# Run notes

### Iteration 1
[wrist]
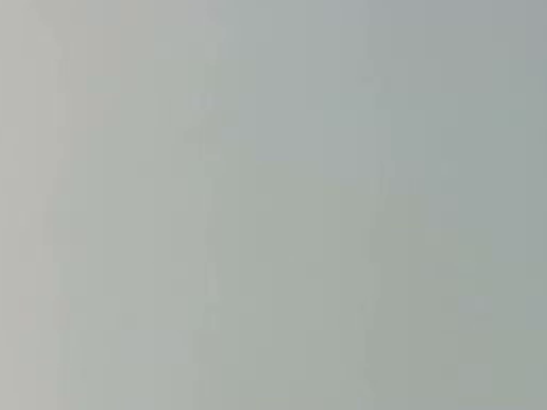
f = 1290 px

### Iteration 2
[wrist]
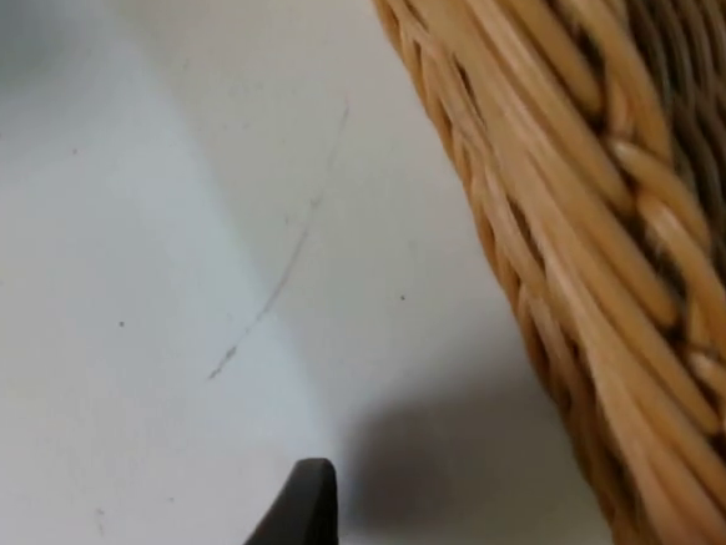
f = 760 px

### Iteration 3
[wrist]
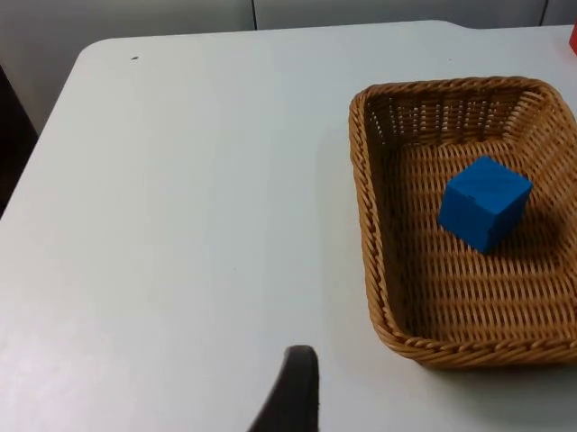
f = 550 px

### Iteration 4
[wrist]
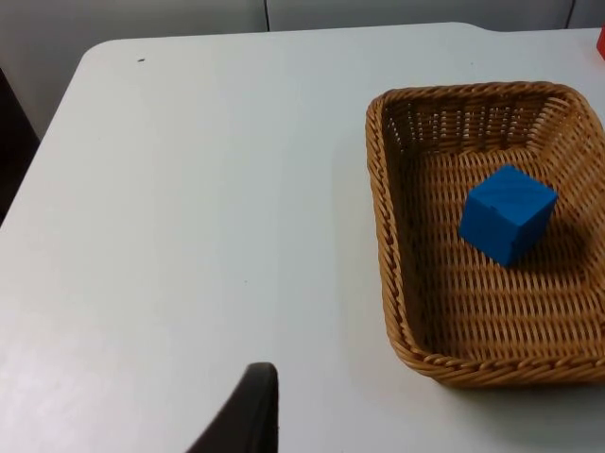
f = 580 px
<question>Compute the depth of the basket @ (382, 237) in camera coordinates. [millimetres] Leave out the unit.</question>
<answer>438</answer>
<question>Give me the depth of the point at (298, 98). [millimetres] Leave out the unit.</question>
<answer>672</answer>
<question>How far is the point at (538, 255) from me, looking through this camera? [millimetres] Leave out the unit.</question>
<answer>488</answer>
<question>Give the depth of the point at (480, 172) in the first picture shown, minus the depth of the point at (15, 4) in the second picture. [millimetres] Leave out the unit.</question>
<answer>459</answer>
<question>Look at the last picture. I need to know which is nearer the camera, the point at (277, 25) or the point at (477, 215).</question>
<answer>point at (477, 215)</answer>
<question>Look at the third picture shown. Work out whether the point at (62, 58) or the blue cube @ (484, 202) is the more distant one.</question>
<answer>point at (62, 58)</answer>
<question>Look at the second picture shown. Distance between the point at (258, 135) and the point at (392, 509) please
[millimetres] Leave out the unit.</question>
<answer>74</answer>
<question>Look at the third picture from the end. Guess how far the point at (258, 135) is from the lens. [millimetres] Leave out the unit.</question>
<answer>142</answer>
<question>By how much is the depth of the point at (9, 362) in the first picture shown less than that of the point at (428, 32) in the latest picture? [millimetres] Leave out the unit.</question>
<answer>221</answer>
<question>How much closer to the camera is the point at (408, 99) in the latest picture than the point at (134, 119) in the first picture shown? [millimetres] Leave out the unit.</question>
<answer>88</answer>
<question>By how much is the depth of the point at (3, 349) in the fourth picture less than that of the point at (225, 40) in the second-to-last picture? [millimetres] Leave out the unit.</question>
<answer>291</answer>
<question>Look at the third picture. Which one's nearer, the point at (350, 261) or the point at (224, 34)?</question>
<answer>point at (350, 261)</answer>
